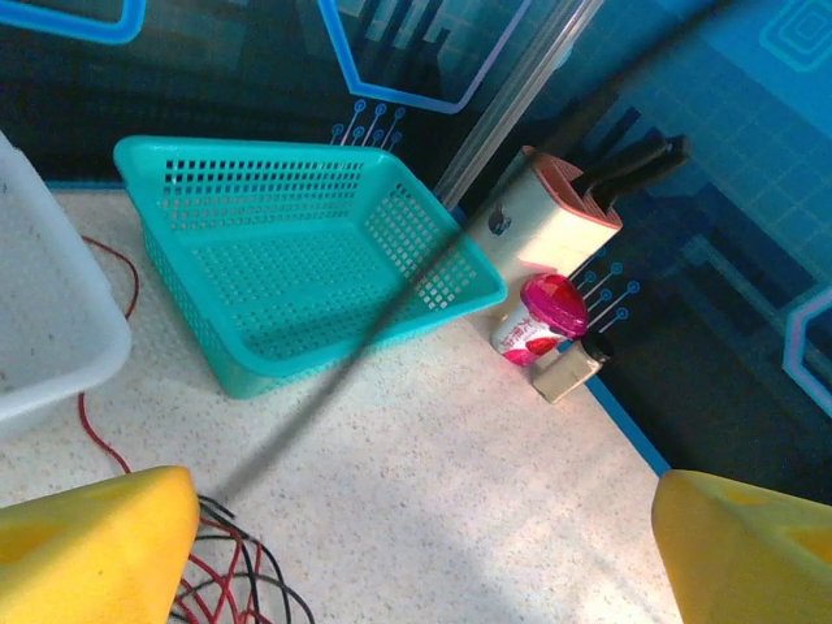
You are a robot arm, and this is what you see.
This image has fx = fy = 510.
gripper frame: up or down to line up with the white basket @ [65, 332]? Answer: Down.
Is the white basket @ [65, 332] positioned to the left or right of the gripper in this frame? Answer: Left.
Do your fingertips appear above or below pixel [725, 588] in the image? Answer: Above.
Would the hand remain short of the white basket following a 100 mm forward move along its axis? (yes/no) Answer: Yes.
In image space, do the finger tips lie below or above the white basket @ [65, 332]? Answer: Below.
